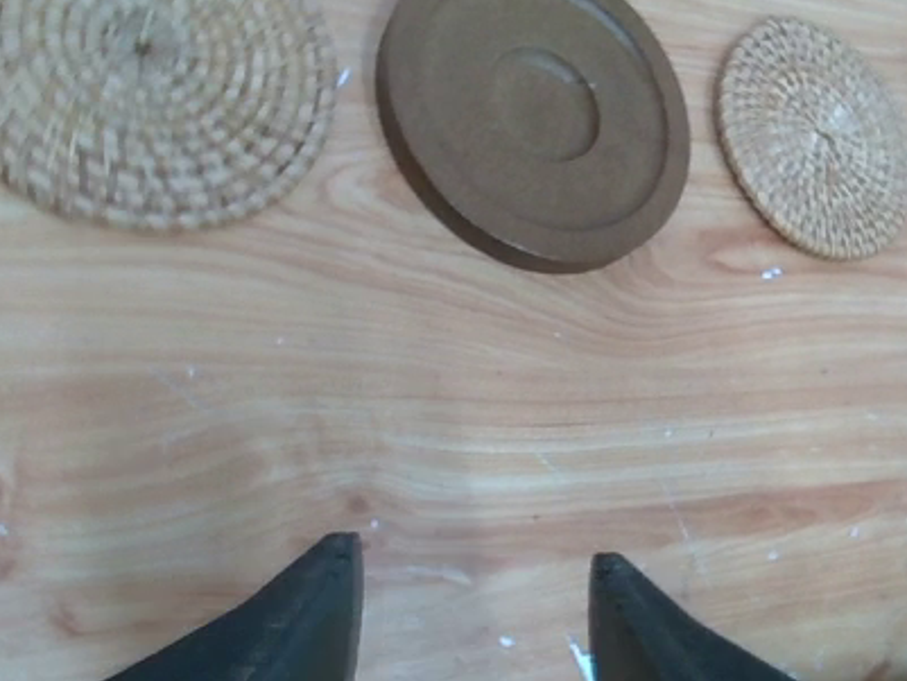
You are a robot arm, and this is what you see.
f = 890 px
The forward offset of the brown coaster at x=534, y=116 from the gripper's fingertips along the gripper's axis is eighteen centimetres.
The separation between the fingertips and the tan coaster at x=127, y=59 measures eighteen centimetres.
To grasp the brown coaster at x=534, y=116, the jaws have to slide right.
